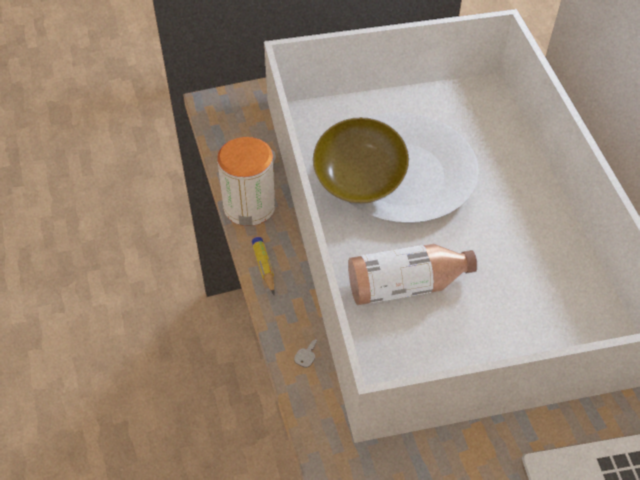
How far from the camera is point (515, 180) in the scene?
121.4cm

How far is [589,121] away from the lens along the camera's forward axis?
4.751 ft

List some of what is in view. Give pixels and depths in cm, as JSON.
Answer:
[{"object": "key", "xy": [305, 356], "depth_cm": 102.5}, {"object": "can", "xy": [247, 180], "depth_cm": 108.1}]

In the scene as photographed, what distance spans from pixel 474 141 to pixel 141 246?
113.7cm

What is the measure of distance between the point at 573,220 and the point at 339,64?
16.86 inches

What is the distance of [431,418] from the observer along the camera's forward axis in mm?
950

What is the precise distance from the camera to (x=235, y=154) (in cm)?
109.5

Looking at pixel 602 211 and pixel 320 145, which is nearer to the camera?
pixel 602 211

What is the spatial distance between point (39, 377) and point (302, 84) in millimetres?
1035

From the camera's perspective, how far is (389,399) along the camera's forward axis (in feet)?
2.914

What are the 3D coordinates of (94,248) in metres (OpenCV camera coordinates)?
(-0.589, 0.022, 2.135)

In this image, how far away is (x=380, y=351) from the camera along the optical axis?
103.1cm

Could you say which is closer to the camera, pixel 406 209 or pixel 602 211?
pixel 602 211

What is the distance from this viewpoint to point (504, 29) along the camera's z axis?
129.5 cm

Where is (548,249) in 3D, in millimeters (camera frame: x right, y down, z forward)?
(317, 13, 1134)

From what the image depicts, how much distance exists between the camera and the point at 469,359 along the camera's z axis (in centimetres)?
102.5

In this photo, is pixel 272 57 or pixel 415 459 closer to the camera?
pixel 415 459

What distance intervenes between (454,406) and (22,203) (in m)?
1.638
